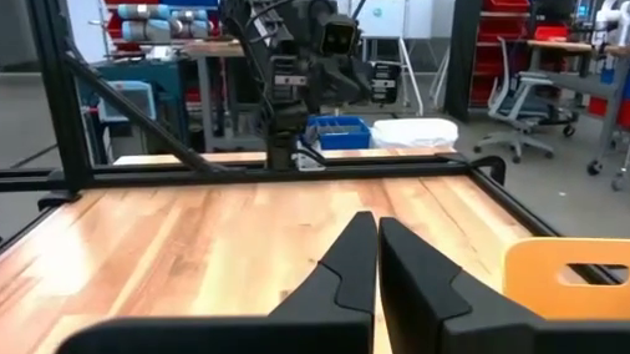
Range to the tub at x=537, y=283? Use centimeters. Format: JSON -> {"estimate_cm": 32.1}
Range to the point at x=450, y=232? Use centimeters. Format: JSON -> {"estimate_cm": 57.2}
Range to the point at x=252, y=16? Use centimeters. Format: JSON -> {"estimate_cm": 71.5}
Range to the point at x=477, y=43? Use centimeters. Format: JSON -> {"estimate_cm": 392.8}
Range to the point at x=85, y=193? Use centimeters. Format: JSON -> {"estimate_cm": 71.8}
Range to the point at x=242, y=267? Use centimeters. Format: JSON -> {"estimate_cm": 50.5}
